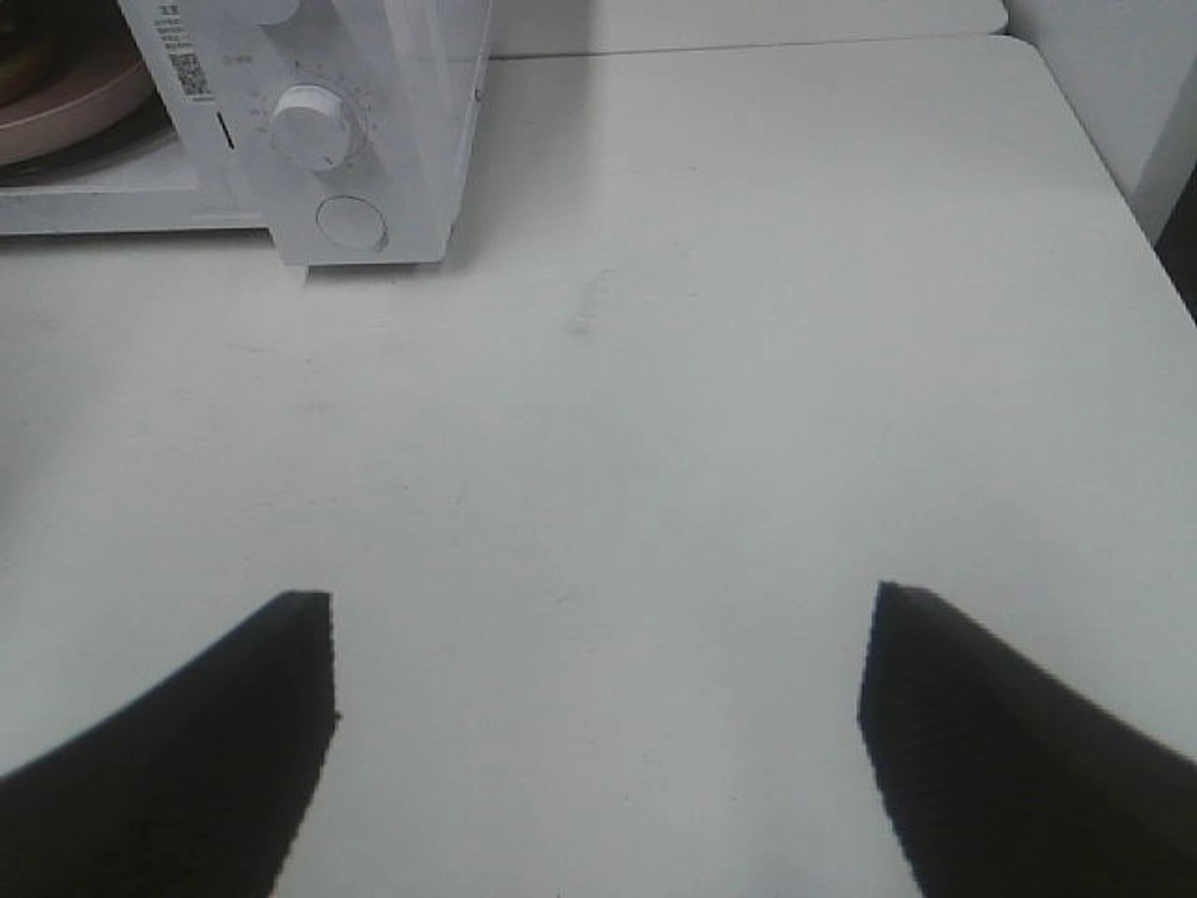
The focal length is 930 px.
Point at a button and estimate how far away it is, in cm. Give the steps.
Location: (348, 225)
Opposite edges: (317, 224), (384, 224)
Span in the image = 384 - 317 = 67 px
Physical span: about 3.6 cm
Depth = focal length * physical span / span in the image = 930 * 3.6 / 67 = 50.0 cm
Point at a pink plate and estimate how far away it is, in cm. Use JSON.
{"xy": [77, 96], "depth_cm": 56.8}
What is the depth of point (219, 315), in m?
0.529
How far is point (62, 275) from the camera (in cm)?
56.1
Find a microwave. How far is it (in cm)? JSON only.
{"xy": [401, 111], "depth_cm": 44.9}
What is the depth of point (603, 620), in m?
0.387
